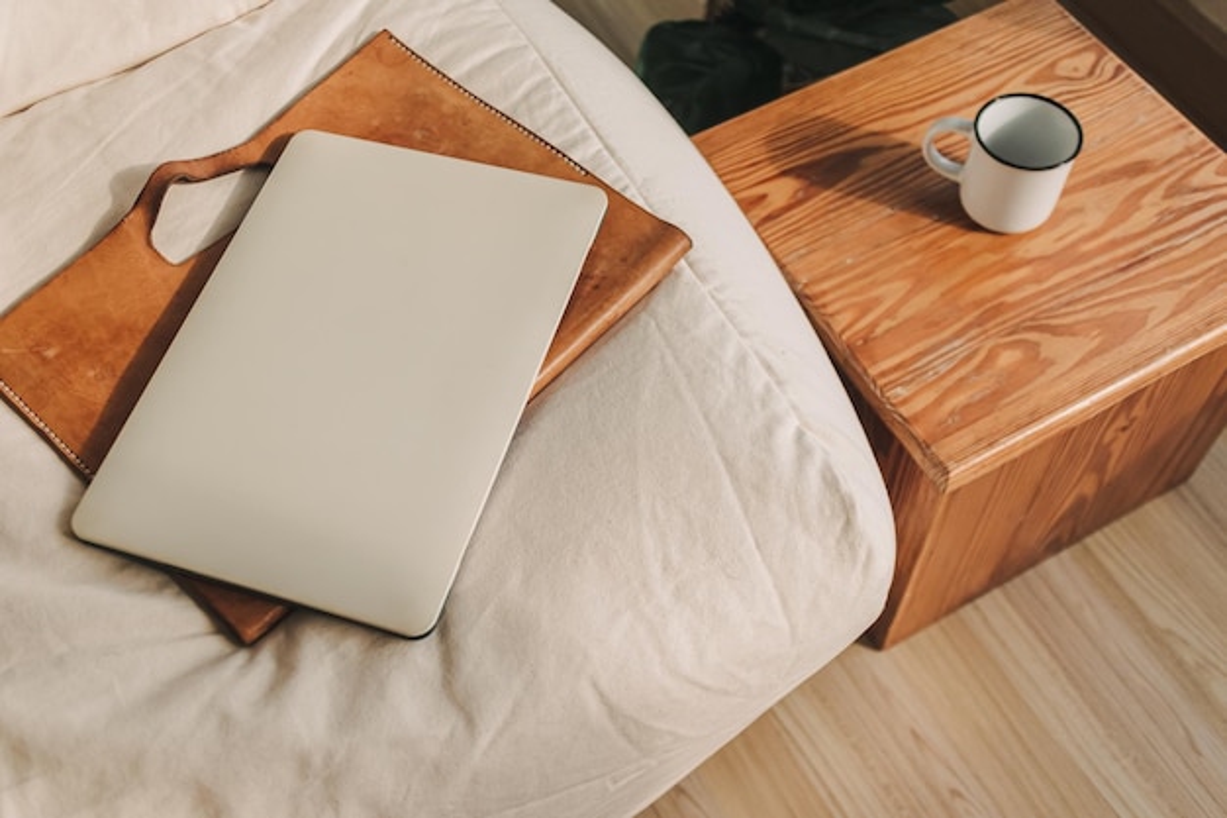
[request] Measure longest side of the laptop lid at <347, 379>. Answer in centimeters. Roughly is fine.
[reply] About 31 cm.
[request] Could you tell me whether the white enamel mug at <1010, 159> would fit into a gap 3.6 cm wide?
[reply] Nope.
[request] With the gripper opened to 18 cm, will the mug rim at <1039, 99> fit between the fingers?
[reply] Yep.
